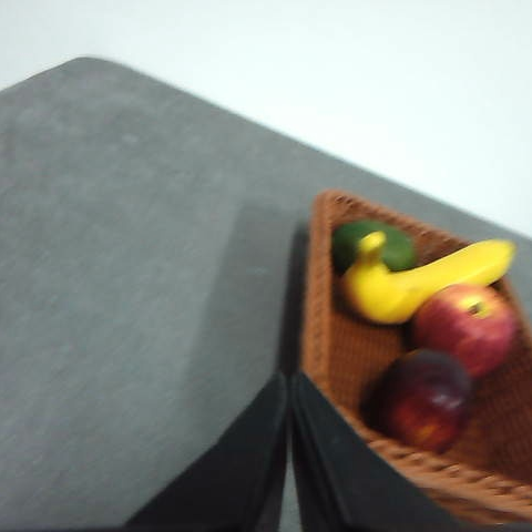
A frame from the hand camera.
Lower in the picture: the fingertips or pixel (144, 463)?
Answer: Pixel (144, 463) is lower in the picture.
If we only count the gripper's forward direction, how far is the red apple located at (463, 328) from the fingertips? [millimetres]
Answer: Looks like 213 millimetres.
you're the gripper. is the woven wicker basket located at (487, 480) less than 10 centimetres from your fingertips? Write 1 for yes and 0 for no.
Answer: 0
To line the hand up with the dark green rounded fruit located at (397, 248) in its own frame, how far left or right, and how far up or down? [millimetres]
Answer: Move the gripper 93 millimetres to the right and 68 millimetres down.
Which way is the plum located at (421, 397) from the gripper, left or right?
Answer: It's right for the plum located at (421, 397).
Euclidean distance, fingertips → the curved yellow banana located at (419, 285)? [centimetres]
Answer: 30.4 centimetres, roughly.
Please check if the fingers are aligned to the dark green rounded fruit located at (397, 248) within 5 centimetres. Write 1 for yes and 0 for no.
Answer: 0
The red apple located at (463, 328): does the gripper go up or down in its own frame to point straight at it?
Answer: For pointing at the red apple located at (463, 328), the required vertical shift in gripper coordinates is down.
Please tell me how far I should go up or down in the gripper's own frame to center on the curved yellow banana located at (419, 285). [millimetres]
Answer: For the arm to point straight at the curved yellow banana located at (419, 285), its up/down shift in gripper coordinates is 86 millimetres down.
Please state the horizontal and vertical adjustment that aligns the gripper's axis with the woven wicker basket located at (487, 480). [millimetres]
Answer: To line the gripper up with the woven wicker basket located at (487, 480) in its own frame, it should move 99 millimetres to the right and 121 millimetres down.
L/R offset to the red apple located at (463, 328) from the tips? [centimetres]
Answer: Close to 12.2 centimetres to the right.
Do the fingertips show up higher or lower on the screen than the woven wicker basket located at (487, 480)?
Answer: In the photo, the fingertips appear higher than the woven wicker basket located at (487, 480).
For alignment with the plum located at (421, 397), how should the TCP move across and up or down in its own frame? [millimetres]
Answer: In the tool frame, pointing the fingers straight at the plum located at (421, 397) calls for a shift of 76 millimetres to the right and 104 millimetres down.
